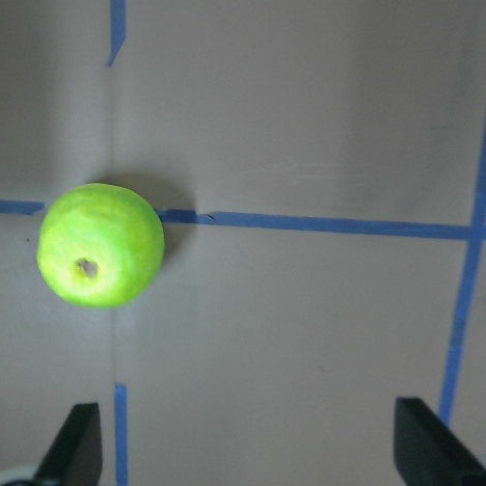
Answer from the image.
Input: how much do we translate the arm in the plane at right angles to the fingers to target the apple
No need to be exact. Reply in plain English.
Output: Just 8 centimeters to the left and 4 centimeters up.
